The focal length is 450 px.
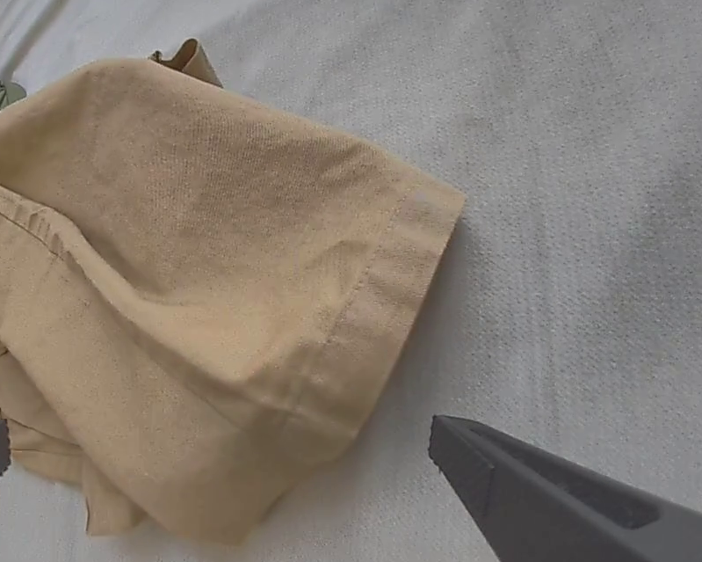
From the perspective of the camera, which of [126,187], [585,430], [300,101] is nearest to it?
[585,430]

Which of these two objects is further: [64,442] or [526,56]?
[64,442]

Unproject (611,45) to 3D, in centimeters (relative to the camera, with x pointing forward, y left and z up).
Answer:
(15.6, -10.5, 8.3)

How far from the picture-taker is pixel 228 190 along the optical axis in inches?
6.94

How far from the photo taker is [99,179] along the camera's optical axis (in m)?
0.210

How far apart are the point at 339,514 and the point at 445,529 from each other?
4.0 cm

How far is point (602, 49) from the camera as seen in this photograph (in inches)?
6.21

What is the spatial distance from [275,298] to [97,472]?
0.139 meters

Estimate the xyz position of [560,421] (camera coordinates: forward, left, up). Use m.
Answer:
(0.145, -0.067, -0.045)

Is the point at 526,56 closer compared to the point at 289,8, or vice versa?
the point at 526,56

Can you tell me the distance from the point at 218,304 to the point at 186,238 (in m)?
0.037

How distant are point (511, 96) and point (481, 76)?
1.6 cm

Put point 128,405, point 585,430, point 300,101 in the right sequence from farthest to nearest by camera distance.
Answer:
point 300,101 → point 128,405 → point 585,430

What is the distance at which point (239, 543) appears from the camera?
6.72 inches

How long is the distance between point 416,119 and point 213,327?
0.396ft

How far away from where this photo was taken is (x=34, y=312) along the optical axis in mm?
206

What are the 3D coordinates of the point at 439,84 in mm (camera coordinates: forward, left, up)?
(189, -41, 82)

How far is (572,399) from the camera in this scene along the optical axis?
5.71 inches

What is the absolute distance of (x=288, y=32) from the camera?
0.241m

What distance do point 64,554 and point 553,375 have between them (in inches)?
11.10

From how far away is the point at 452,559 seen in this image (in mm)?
148

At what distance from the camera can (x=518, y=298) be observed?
160mm
